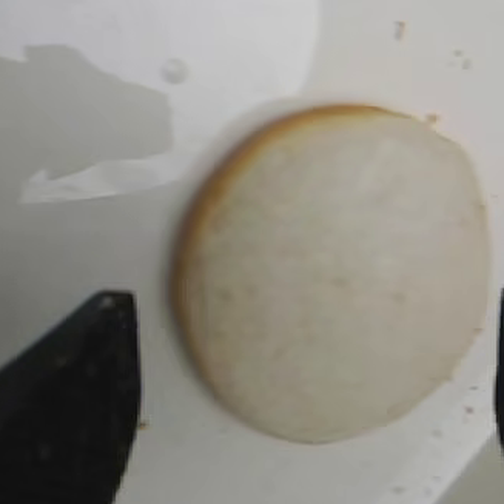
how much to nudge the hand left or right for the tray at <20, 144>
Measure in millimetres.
Left: 63 mm.

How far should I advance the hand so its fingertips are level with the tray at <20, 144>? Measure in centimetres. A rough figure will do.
About 5 cm.

